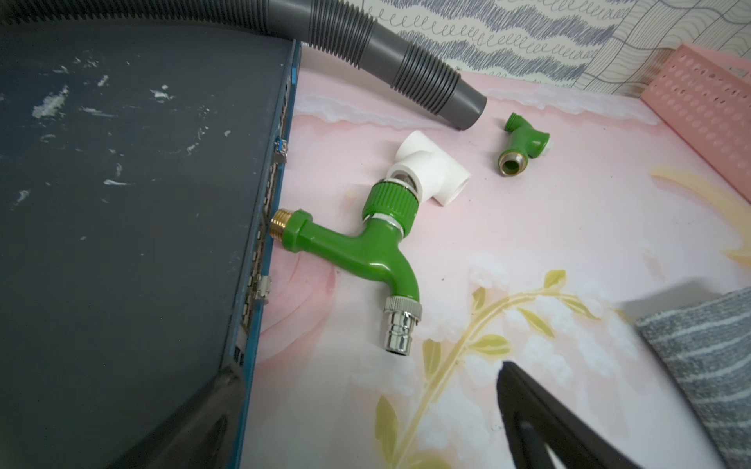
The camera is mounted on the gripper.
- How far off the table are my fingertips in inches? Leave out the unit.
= 2.5
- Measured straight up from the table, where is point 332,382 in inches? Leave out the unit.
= 0.0
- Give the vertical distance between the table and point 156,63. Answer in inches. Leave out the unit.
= 1.7
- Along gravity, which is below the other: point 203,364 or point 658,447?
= point 658,447
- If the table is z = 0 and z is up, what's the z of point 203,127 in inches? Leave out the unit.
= 1.7
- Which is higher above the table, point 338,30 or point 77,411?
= point 338,30
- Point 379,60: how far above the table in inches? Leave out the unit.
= 2.0
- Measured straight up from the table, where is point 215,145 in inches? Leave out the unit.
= 1.7
